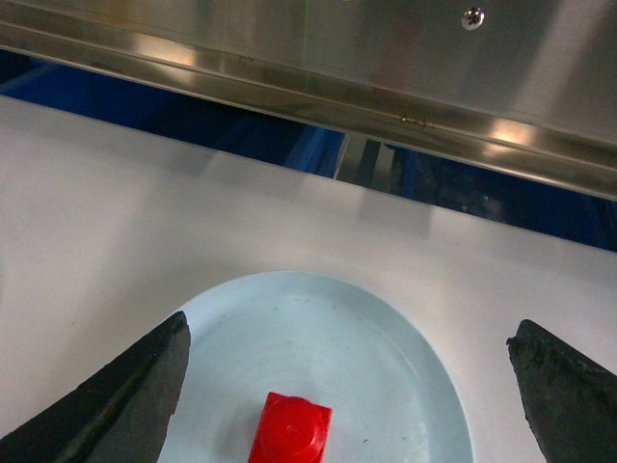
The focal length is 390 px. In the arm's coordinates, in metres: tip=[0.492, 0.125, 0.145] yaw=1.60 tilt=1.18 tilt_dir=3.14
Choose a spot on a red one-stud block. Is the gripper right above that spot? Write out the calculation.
Red one-stud block: at (291, 431)
Going straight down, the gripper lands at: (322, 400)
Error right in the picture ≈ -0.011 m
Error up in the picture ≈ -0.013 m
Picture right, in the arm's axes = (cos(yaw), sin(yaw)) = (cos(1.60), sin(1.60)) = (-0.029, 1.000)
Picture up, in the arm's axes = (-sin(yaw), cos(yaw)) = (-1.000, -0.029)
Move = error right × picture right + error up × picture up = -0.011 × (-0.029, 1.000) + (-0.013) × (-1.000, -0.029) = (0.013, -0.011) m
Goal = tip + move = (0.492, 0.125) + (0.013, -0.011) = (0.505, 0.114) m
Length of the move = √(0.013² + (-0.011)²) = 0.017 m
Lined up (within 0.02 m)? 0.017 < 0.02, so yes
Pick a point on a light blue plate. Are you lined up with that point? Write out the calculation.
Light blue plate: at (386, 356)
Going straight down, the gripper lands at: (322, 400)
Error right in the picture ≈ 0.043 m
Error up in the picture ≈ 0.041 m
Picture right, in the arm's axes = (cos(yaw), sin(yaw)) = (cos(1.60), sin(1.60)) = (-0.029, 1.000)
Picture up, in the arm's axes = (-sin(yaw), cos(yaw)) = (-1.000, -0.029)
Move = error right × picture right + error up × picture up = 0.043 × (-0.029, 1.000) + 0.041 × (-1.000, -0.029) = (-0.042, 0.042) m
Goal = tip + move = (0.492, 0.125) + (-0.042, 0.042) = (0.450, 0.167) m
Length of the move = √((-0.042)² + 0.042²) = 0.059 m
Lined up (within 0.02 m)? 0.059 ≥ 0.02, so no
